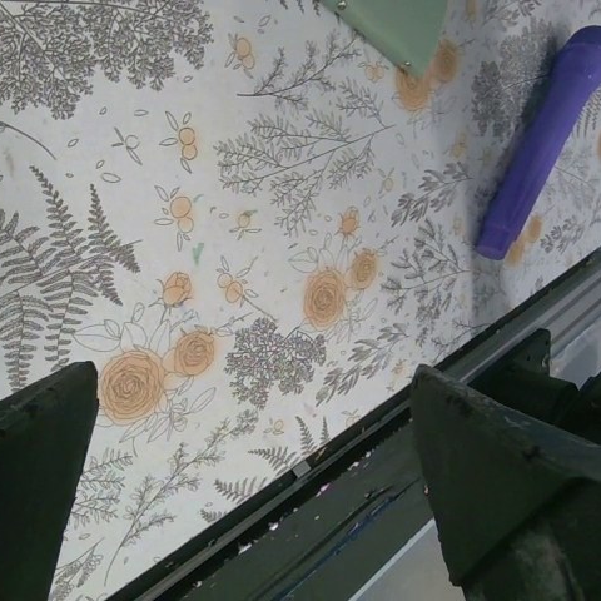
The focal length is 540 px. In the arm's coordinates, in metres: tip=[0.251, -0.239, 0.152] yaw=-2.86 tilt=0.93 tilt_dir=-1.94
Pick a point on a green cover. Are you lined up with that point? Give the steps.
Green cover: at (407, 36)
Spot straight below the gripper: (65, 302)
Gap right in the picture: about 0.230 m
Gap up in the picture: about 0.157 m
Picture right, in the arm's axes = (cos(yaw), sin(yaw)) = (cos(-2.86), sin(-2.86)) = (-0.961, -0.278)
Picture up, in the arm's axes = (-sin(yaw), cos(yaw)) = (0.278, -0.961)
Move = gap right * picture right + gap up * picture up = 0.230 * (-0.961, -0.278) + 0.157 * (0.278, -0.961) = (-0.177, -0.215) m
Target = tip + move = (0.251, -0.239) + (-0.177, -0.215) = (0.074, -0.454) m
Distance to move = sqrt((-0.177)^2 + (-0.215)^2) = 0.278 m
Lined up (within 0.02 m)? 0.278 >= 0.02, so no
